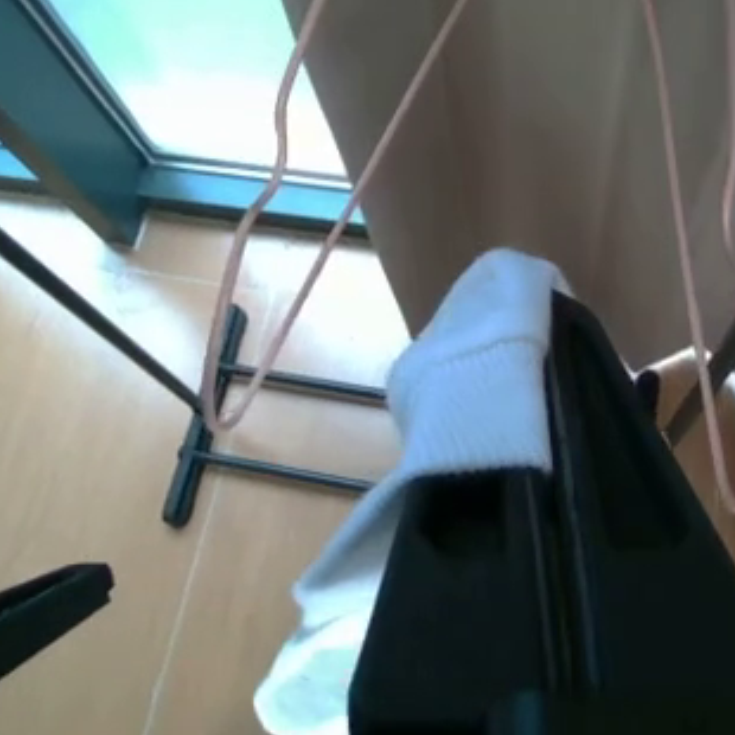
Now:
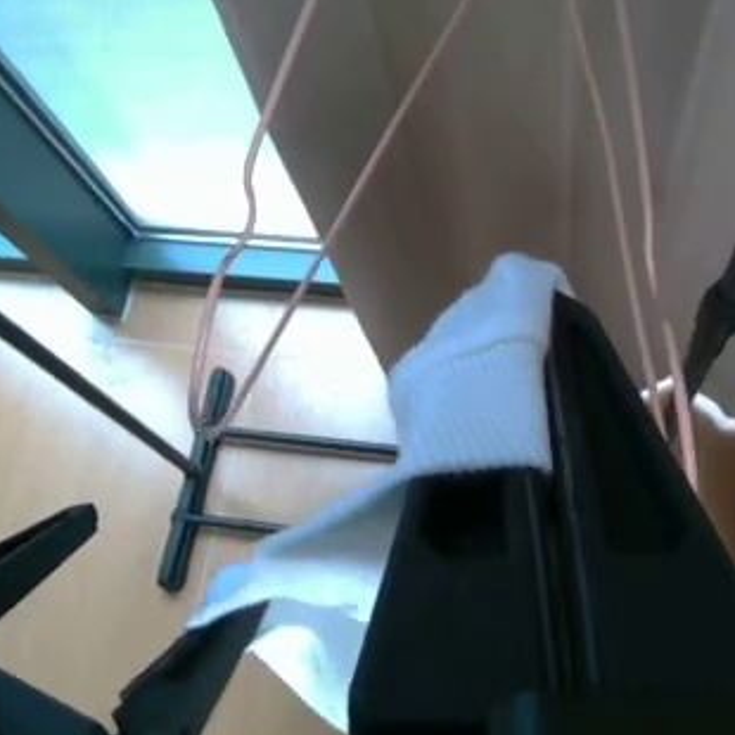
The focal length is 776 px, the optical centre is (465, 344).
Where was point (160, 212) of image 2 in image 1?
[177, 140]
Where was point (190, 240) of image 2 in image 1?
[208, 170]
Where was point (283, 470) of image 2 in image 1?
[294, 413]
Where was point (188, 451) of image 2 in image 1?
[197, 387]
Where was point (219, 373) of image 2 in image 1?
[232, 310]
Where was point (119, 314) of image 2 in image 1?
[132, 242]
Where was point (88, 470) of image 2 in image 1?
[95, 402]
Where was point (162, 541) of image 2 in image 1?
[168, 477]
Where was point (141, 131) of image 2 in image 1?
[161, 53]
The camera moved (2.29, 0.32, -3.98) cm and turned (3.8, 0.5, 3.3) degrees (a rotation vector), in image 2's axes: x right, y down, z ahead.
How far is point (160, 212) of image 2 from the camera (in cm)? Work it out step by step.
In image 1: (177, 140)
Lens distortion: small
Without the rotation = (177, 140) rotated by (-3.8, -0.5, -3.3) degrees = (164, 210)
Shift in x = 164 - 160 = 4 px, too small to triangulate
Depth ≈ 153.6 cm
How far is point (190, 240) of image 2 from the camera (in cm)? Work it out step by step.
In image 1: (208, 170)
Lens distortion: small
Without the rotation = (208, 170) rotated by (-3.8, -0.5, -3.3) degrees = (196, 238)
Shift in x = 196 - 190 = 6 px, too small to triangulate
Depth ≈ 156.1 cm
